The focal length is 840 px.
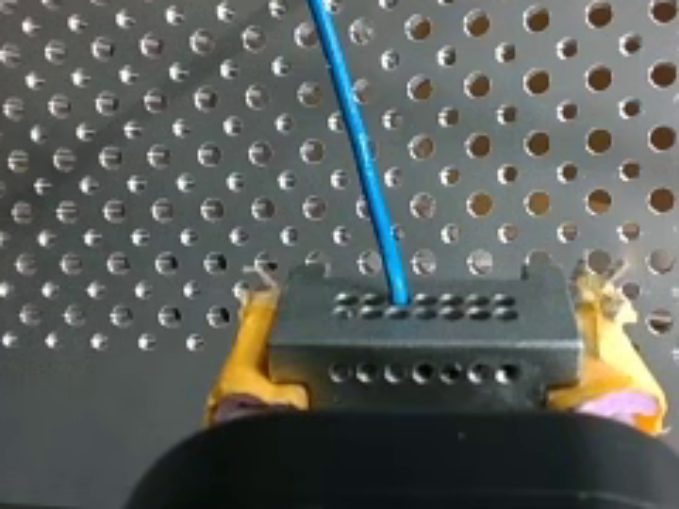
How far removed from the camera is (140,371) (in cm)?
33.6

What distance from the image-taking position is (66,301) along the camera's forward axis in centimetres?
34.3

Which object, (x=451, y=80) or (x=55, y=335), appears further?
(x=55, y=335)

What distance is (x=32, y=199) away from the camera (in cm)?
34.4

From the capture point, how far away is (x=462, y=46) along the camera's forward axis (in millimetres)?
285

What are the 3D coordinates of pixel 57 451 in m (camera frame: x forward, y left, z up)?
(0.351, 0.112, -0.079)

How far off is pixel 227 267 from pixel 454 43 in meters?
0.116

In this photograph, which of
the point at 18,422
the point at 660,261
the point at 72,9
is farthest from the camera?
the point at 18,422

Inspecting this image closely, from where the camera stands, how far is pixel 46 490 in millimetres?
355

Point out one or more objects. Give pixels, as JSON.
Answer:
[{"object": "connector", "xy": [420, 329]}]

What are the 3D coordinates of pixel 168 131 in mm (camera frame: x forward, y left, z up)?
(322, 63, 45)

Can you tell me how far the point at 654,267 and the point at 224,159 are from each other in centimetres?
15.7

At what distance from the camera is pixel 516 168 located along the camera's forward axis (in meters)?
0.283

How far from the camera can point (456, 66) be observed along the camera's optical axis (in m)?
0.286

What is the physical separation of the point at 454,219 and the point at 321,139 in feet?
0.182

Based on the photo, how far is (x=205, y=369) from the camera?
32.8 centimetres

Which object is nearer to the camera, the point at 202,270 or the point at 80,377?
the point at 202,270

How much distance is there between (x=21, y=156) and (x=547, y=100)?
0.669ft
